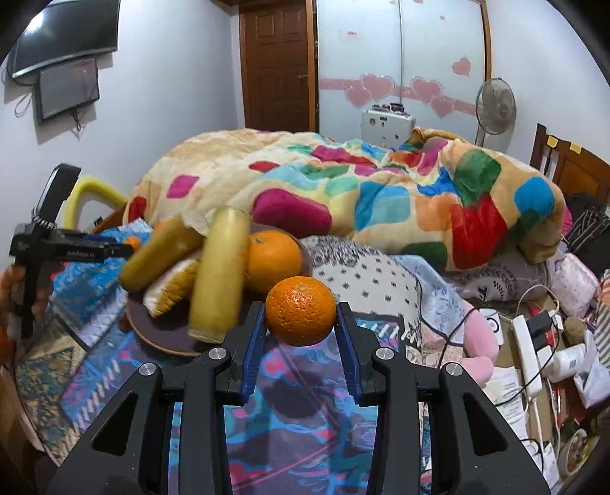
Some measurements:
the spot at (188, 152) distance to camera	66.4 cm.
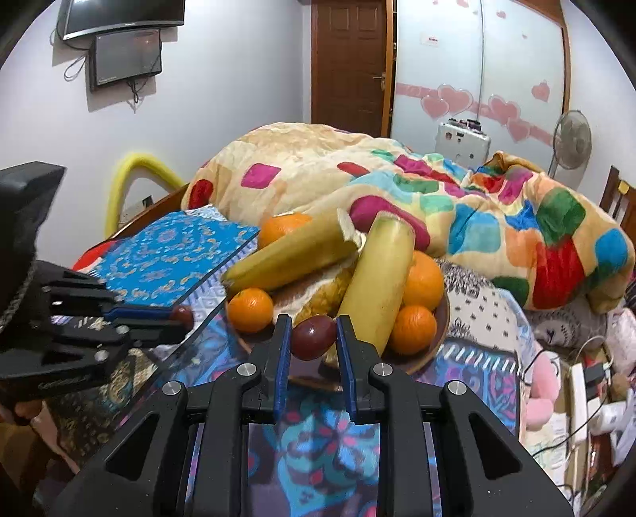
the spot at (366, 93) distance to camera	202.3 cm.
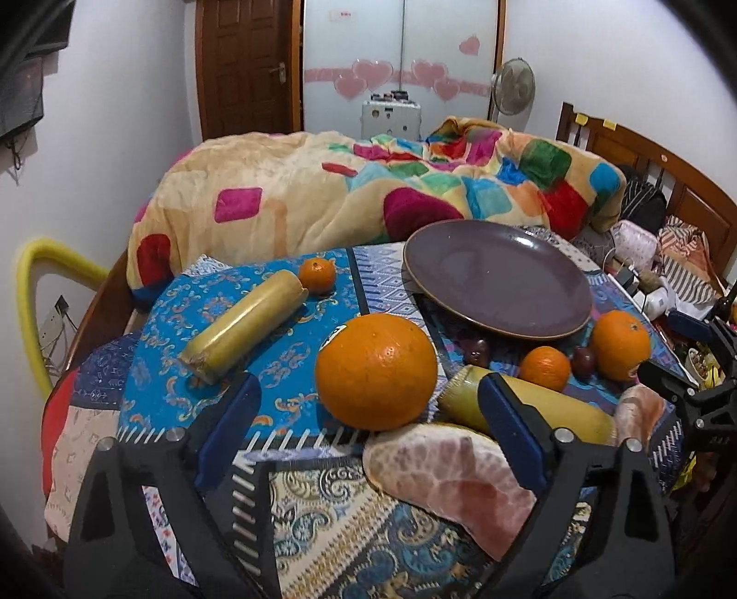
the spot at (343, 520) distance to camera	11.0 cm.
